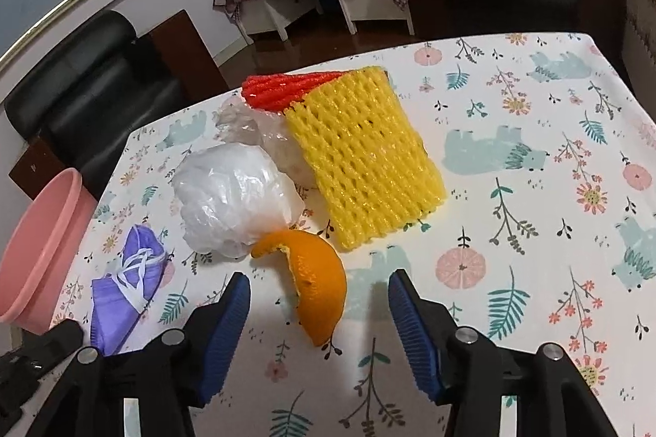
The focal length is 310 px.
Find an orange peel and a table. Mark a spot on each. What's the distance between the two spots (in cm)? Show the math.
Orange peel: at (314, 281), depth ≈ 12.0 cm
Table: at (574, 261), depth ≈ 10.3 cm
Offset across the image ≈ 11.8 cm
Depth offset = 12.0 − 10.3 = 1.7 cm
Straight-line distance = √(offset across the image² + depth offset²) = √(11.8² + 1.7²) = 11.9 cm
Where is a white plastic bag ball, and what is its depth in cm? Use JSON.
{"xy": [234, 201], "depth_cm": 13.4}
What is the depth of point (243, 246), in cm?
15.1
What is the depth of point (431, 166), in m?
0.140
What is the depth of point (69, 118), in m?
1.025
